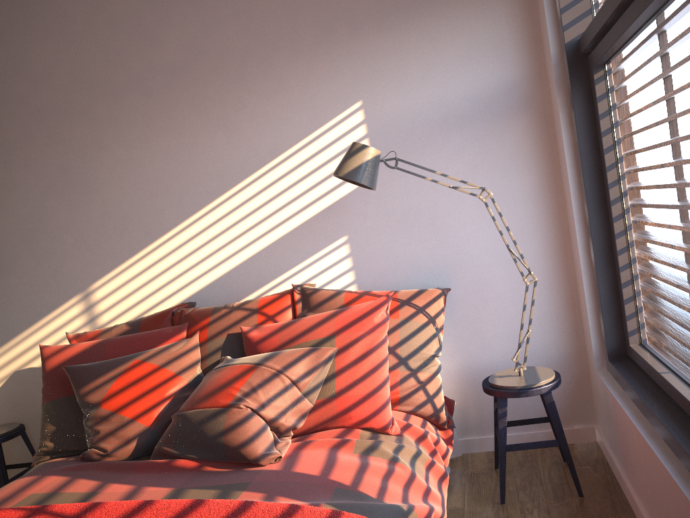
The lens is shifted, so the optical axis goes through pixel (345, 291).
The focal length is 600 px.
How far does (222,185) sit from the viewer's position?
318 cm

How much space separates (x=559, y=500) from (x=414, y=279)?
3.97 ft

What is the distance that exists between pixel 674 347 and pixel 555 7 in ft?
4.93

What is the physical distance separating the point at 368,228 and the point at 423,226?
28 cm

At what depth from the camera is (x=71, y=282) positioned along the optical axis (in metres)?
3.45

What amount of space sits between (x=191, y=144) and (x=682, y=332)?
2.46 meters

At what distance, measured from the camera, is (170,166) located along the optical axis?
3.22 metres

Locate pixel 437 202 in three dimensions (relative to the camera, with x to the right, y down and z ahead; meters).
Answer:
(0.46, -0.44, 2.96)

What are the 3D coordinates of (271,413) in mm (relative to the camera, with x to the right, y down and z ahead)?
(-273, 450, 2204)

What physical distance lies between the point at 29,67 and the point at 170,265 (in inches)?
52.9

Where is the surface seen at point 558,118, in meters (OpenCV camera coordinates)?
(0.95, -0.77, 2.64)

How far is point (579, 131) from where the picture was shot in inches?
100

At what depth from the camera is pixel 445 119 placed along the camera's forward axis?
2894 millimetres

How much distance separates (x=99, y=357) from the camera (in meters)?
2.84

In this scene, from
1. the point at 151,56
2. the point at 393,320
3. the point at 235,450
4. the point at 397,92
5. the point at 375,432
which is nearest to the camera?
the point at 235,450

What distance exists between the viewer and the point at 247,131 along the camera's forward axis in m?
3.10

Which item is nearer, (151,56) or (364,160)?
(364,160)

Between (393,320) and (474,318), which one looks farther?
(474,318)

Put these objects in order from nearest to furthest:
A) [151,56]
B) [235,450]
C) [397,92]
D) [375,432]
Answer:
[235,450] < [375,432] < [397,92] < [151,56]

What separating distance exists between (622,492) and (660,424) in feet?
2.13

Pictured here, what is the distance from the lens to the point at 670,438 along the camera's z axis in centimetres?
185

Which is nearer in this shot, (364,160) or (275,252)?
(364,160)

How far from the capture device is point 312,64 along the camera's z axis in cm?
298
